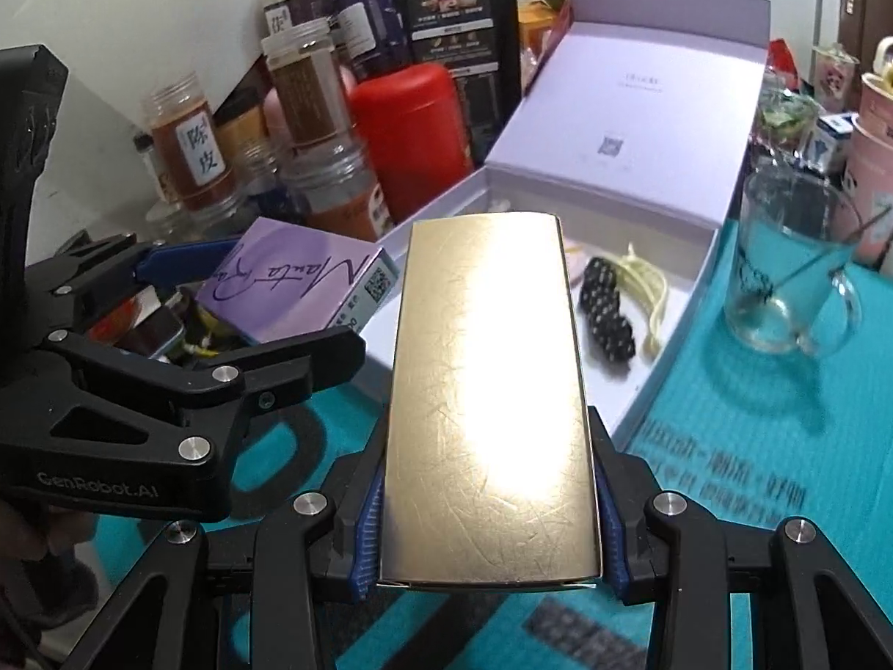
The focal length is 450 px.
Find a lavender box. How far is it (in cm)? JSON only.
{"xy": [289, 280], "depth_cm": 15.1}
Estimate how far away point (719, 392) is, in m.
0.268
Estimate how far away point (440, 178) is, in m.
0.406
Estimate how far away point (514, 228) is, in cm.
13.0
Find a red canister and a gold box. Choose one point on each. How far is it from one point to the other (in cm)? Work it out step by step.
Red canister: at (408, 114), depth ≈ 36.3 cm
Gold box: at (489, 459), depth ≈ 9.4 cm
Difference across the image ≈ 20.4 cm
Depth difference = 36.3 − 9.4 = 26.9 cm
Distance = √(difference across the image² + depth difference²) = √(20.4² + 26.9²) = 33.8 cm
